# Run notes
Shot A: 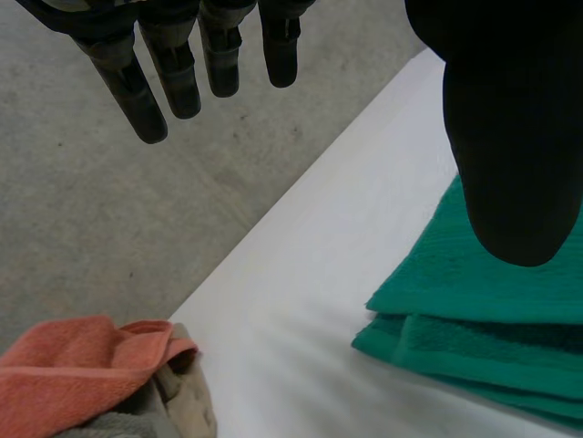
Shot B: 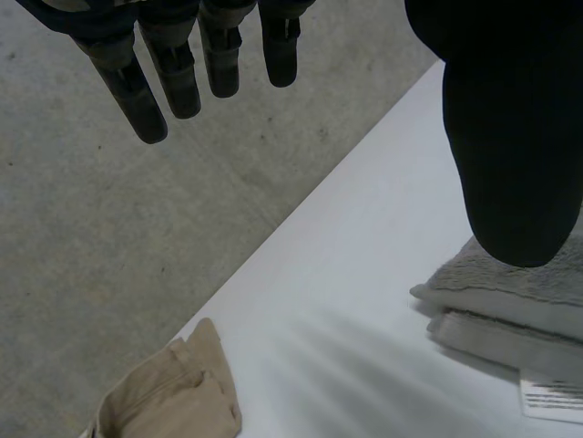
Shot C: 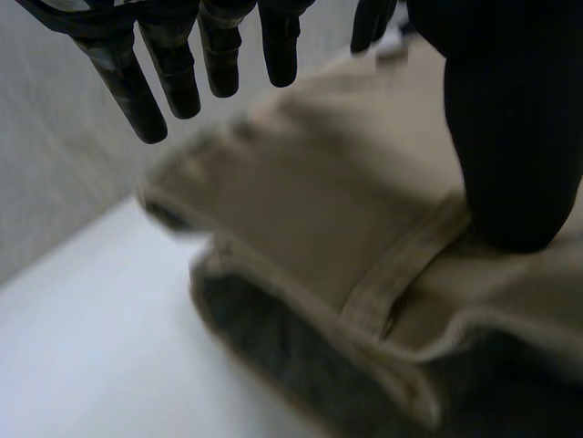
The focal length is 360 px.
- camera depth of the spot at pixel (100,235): 0.508 meters
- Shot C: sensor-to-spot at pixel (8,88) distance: 0.483 meters
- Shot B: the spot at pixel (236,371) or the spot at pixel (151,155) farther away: the spot at pixel (151,155)
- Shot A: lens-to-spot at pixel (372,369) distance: 0.258 meters
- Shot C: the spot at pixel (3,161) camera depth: 0.490 meters
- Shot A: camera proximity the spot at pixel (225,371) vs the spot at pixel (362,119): the spot at pixel (225,371)
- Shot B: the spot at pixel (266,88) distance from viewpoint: 0.704 meters
